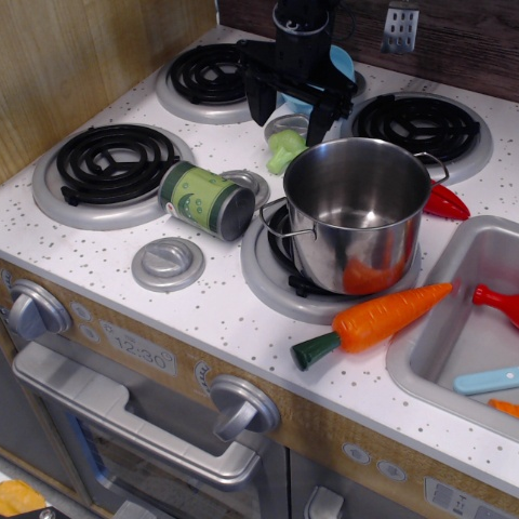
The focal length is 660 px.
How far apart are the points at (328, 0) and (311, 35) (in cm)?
2.7
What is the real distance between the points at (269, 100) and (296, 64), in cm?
7.3
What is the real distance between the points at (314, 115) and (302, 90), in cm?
2.2
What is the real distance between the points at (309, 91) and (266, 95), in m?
0.05
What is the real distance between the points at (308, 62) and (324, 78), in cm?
2.2
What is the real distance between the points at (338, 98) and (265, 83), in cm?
6.2
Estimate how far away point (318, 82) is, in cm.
50.1
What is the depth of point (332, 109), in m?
0.52
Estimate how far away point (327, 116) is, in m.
0.52
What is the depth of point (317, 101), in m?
0.52
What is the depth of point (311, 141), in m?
0.55
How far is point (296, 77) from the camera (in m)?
0.50
